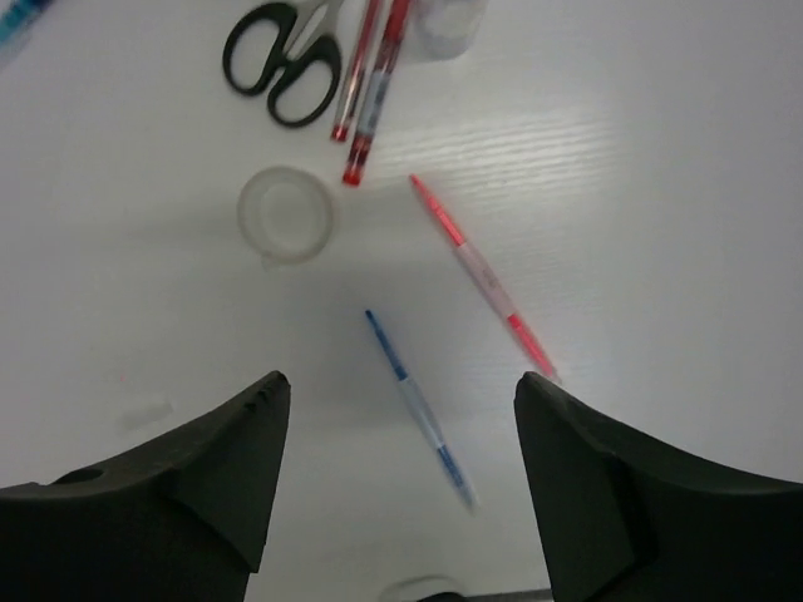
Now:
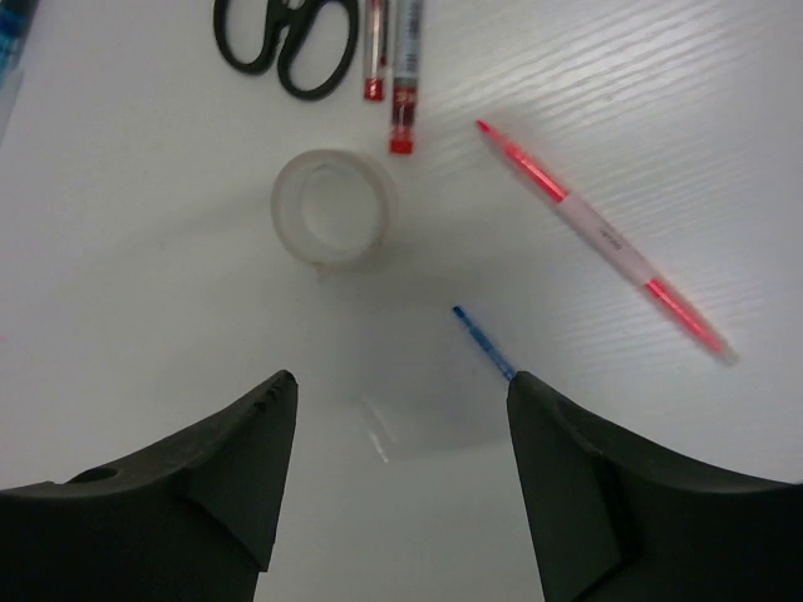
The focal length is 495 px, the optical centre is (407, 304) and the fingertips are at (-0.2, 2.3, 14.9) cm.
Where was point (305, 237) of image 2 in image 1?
[261, 232]
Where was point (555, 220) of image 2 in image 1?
[452, 258]
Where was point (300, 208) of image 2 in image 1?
[261, 208]
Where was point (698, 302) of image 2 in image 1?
[540, 337]
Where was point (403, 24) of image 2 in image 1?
[372, 92]
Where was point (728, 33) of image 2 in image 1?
[585, 159]
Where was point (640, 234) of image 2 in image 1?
[508, 281]
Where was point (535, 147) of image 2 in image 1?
[447, 203]
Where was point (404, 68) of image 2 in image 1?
[366, 123]
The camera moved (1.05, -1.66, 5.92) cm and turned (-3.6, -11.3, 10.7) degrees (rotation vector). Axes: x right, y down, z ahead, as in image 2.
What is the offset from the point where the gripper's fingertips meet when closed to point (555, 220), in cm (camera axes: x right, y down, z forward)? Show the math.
Match in image 1: (452, 258)
Lens distortion: small
Without the rotation = (452, 258) rotated by (3.6, 11.3, -10.7) degrees = (541, 207)
Shift in x = 541 - 555 = -14 px
Pixels from centre = 541 - 407 = 134 px
Depth = (focal length · move right - pixels from centre · move ahead) / shift = (495 · 1.05 - 134 · 5.92) / (-14) = (519.75 - 793.28) / (-14) = -273.53 / (-14) = 19.5 cm
Right of the camera = (x - centre x) · depth / focal length = (555 - 407) · 19.5 / 495 = 5.8 cm
Down from the camera = (y - centre y) · depth / focal length = (220 - 304) · 19.5 / 495 = -3.3 cm
From the fingertips = (right, down, depth) - fingertips = (5.8, -3.3, 19.5) - (-0.2, 2.3, 14.9) = (6.0, -5.6, 4.6) cm
Between the fingers? no
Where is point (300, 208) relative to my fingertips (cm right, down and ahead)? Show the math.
Match in image 1: (261, 208)
Lens distortion: small
Without the rotation = (261, 208) rotated by (3.6, 11.3, -10.7) degrees = (343, 199)
Shift in x = 343 - 300 = 43 px
Pixels from centre = 343 - 407 = -64 px
Depth = (focal length · move right - pixels from centre · move ahead) / shift = (495 · 1.05 - (-64) · 5.92) / 43 = (519.75 - (-378.88)) / 43 = 898.63 / 43 = 20.9 cm
Right of the camera = (x - centre x) · depth / focal length = (300 - 407) · 20.9 / 495 = -4.5 cm
Down from the camera = (y - centre y) · depth / focal length = (208 - 304) · 20.9 / 495 = -4.1 cm
From the fingertips = (right, down, depth) - fingertips = (-4.5, -4.1, 20.9) - (-0.2, 2.3, 14.9) = (-4.3, -6.4, 6.0) cm
Between the fingers? no
